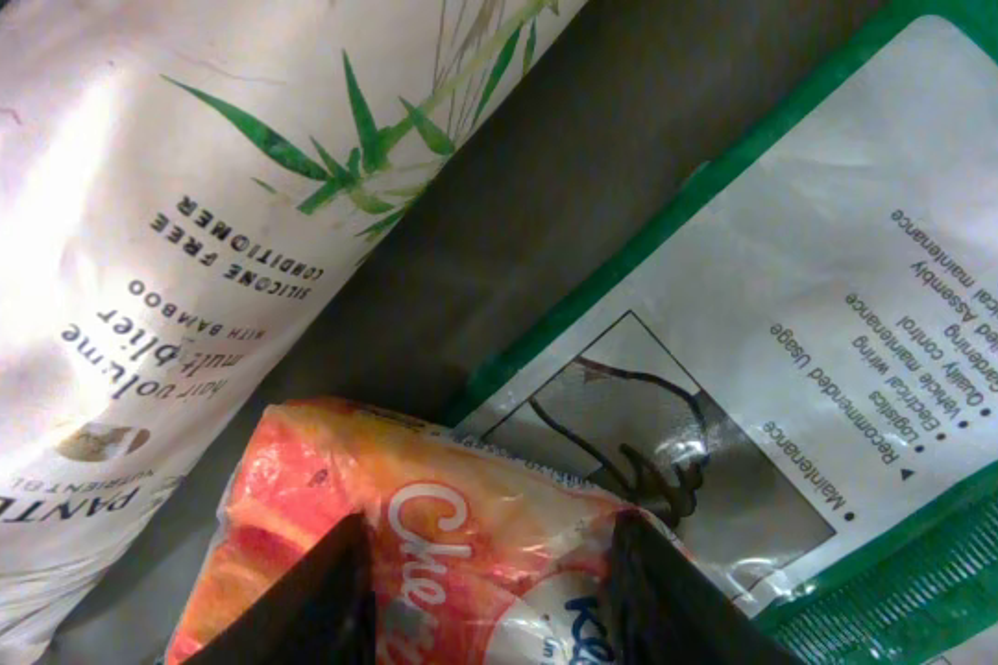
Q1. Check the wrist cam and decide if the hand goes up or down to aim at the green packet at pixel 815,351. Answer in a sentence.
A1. From the wrist cam's viewpoint, getting the tool on the green packet at pixel 815,351 means going up.

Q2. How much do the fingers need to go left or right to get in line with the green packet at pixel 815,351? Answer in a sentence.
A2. The side-to-side move that centers the gripper on the green packet at pixel 815,351 is 52mm right.

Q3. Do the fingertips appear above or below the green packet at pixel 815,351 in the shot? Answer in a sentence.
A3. In the shot, the fingertips are below the green packet at pixel 815,351.

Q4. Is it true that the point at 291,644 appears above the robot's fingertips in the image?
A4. No.

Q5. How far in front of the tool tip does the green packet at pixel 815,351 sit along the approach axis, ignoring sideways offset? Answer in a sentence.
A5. Counting only the direction the gripper points, the green packet at pixel 815,351 is ahead of the jaw tips by 14mm.

